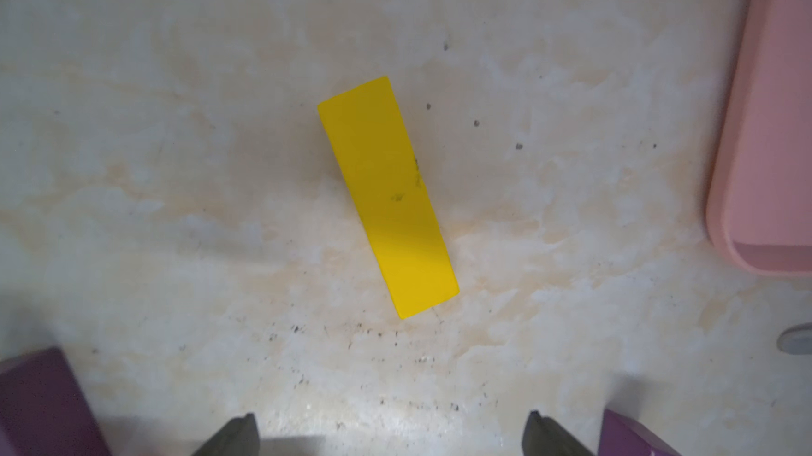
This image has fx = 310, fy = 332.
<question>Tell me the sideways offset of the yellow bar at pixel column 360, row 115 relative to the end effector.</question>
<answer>left by 0.8 centimetres</answer>
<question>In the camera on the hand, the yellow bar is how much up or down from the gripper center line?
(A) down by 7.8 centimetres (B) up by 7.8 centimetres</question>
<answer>(B)</answer>
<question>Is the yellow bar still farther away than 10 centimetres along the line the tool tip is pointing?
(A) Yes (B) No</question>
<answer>(B)</answer>
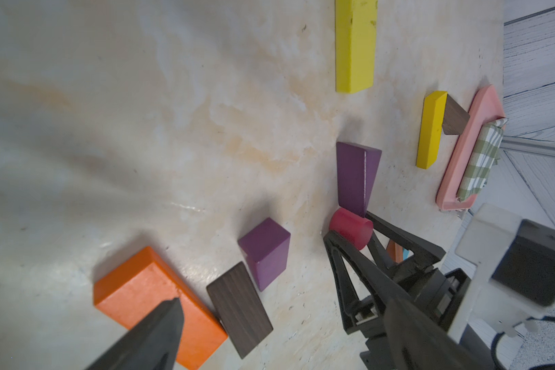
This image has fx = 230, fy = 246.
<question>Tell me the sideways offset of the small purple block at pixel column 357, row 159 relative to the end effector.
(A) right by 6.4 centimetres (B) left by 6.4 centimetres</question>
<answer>(A)</answer>
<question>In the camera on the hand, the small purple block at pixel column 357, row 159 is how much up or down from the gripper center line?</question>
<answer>up by 1.7 centimetres</answer>
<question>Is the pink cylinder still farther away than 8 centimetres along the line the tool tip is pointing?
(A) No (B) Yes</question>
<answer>(B)</answer>
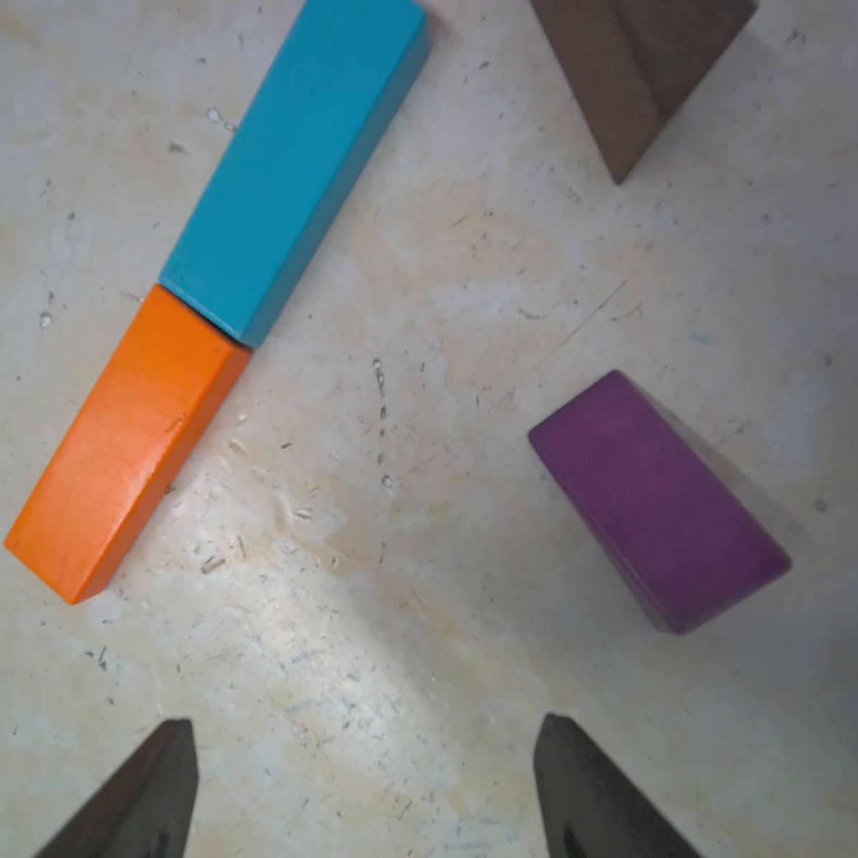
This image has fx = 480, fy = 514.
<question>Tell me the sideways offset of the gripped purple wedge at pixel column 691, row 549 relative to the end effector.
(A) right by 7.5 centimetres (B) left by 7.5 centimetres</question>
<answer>(A)</answer>
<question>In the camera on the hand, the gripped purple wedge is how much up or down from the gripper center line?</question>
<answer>up by 1.8 centimetres</answer>
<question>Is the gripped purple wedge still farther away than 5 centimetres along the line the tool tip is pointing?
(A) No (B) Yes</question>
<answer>(A)</answer>
